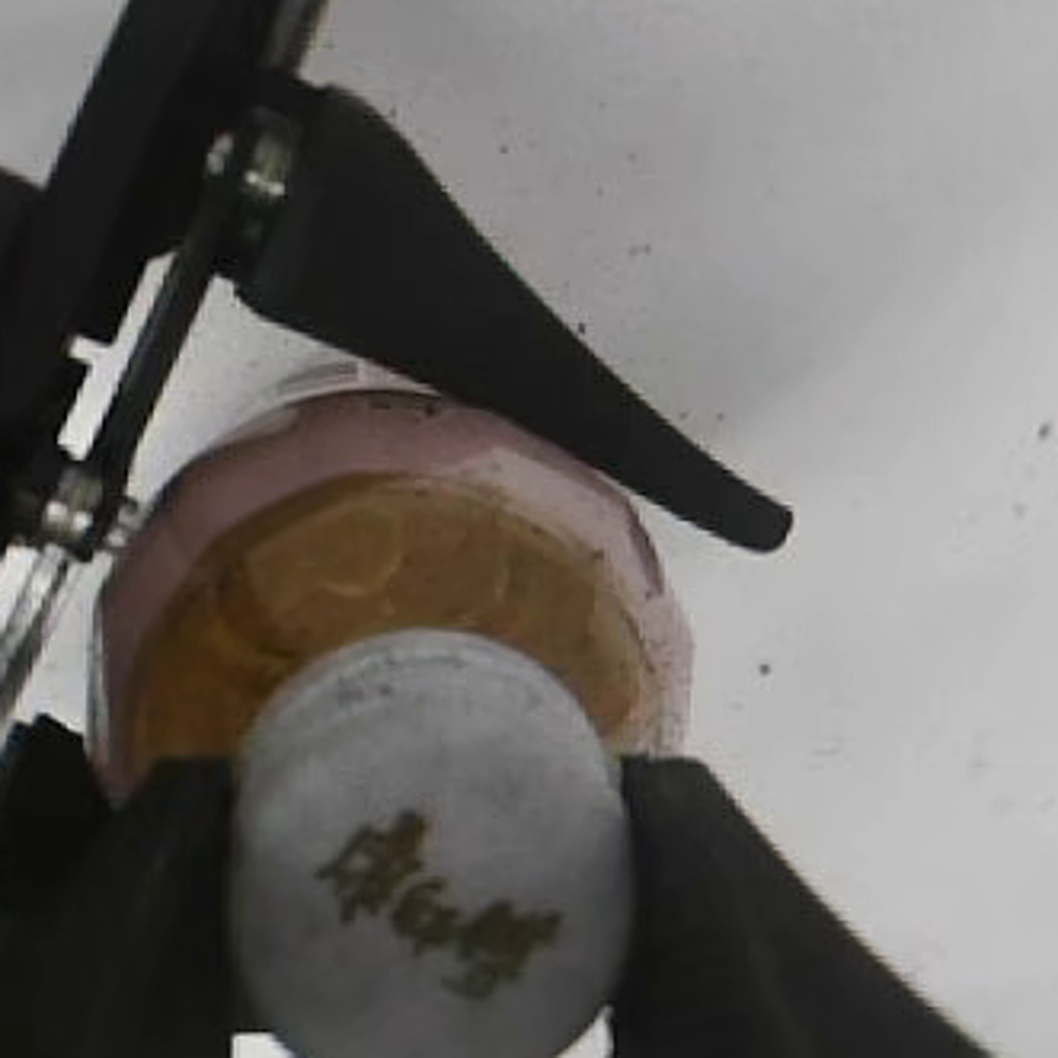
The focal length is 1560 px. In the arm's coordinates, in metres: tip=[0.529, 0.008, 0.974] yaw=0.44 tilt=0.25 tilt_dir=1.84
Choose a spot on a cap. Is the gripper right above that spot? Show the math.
Cap: pixel (433, 906)
Where the gripper would land: (434, 884)
Gap right in the image ≈ -0.001 m
Gap up in the image ≈ 0.005 m
Image right, in the arm's axes = (cos(yaw), sin(yaw)) = (cos(0.44), sin(0.44)) = (0.905, 0.426)
Image up, in the arm's axes = (-sin(yaw), cos(yaw)) = (-0.426, 0.905)
Move = gap right × image right + gap up × image up = -0.001 × (0.905, 0.426) + 0.005 × (-0.426, 0.905) = (-0.003, 0.004) m
Goal = tip + move = (0.529, 0.008) + (-0.003, 0.004) = (0.526, 0.012) m
Distance to move = √((-0.003)² + 0.004²) = 0.005 m
Lined up (within 0.02 m)? 0.005 < 0.02, so yes
